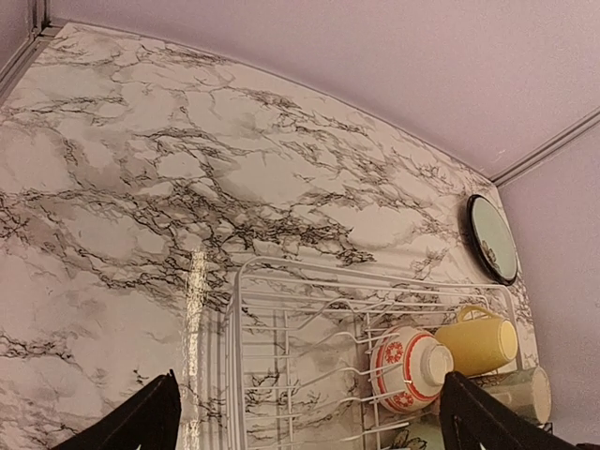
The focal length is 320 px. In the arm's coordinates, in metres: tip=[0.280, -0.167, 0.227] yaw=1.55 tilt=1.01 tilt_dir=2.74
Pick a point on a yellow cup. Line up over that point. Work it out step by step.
Yellow cup: at (482, 344)
Where the gripper would land: (192, 381)
Offset right in the picture ~ 0.312 m
Offset up in the picture ~ 0.030 m
Picture right, in the arm's axes = (cos(yaw), sin(yaw)) = (cos(1.55), sin(1.55)) = (0.021, 1.000)
Picture up, in the arm's axes = (-sin(yaw), cos(yaw)) = (-1.000, 0.021)
Move = offset right * picture right + offset up * picture up = 0.312 * (0.021, 1.000) + 0.030 * (-1.000, 0.021) = (-0.023, 0.313) m
Target = tip + move = (0.280, -0.167) + (-0.023, 0.313) = (0.257, 0.146) m
Length of the move = sqrt((-0.023)**2 + 0.313**2) = 0.314 m
Lined up to begin with (within 0.02 m)? 0.314 >= 0.02, so no
